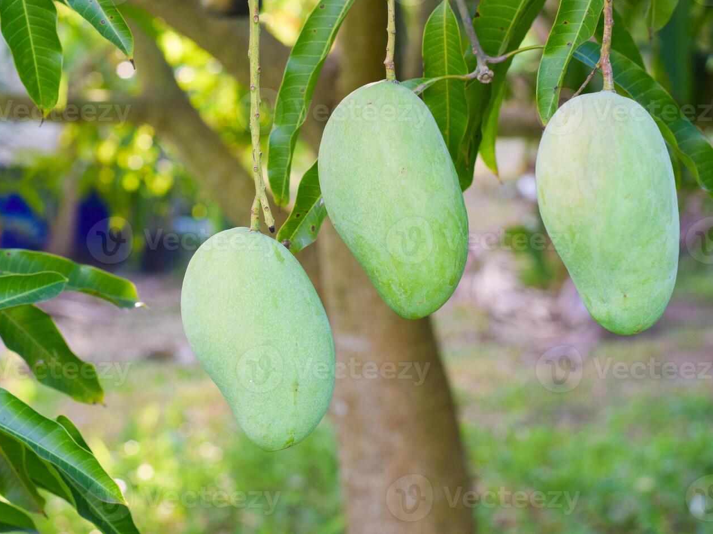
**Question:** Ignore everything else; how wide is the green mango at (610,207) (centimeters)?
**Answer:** Approximately 7.3 cm

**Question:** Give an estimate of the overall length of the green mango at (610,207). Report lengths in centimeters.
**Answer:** Approximately 13.2 cm

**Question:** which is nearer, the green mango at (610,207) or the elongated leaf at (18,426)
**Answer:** The green mango

